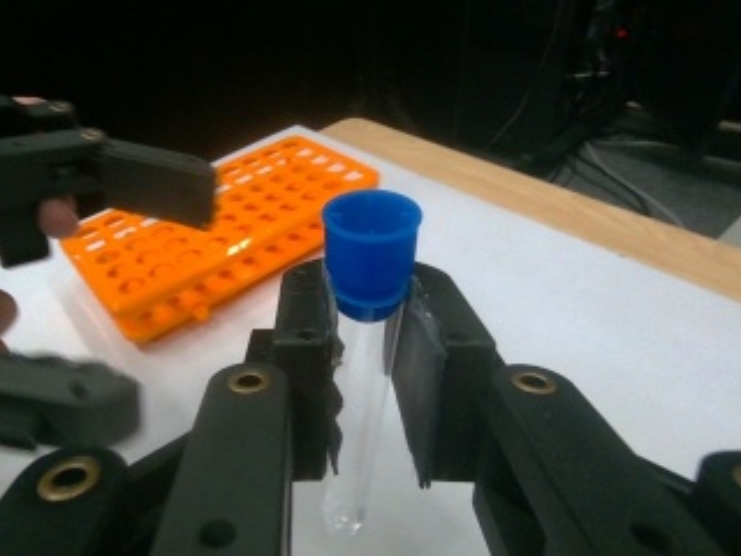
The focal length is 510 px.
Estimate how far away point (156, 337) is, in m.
0.352
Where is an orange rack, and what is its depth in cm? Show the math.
Position in the image: (228, 228)
Endpoints: (93, 293), (376, 171)
Apparent span = √((376 - 93)² + (293 - 171)²) = 308 px
True span ≈ 24.0 cm
Distance from the camera = focal length · true span / apparent span = 510 · 24.0 / 308 = 39.7 cm
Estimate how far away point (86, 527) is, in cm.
4.9
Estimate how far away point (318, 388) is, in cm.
7.6
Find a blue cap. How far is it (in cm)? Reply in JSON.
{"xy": [371, 265], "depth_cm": 7.4}
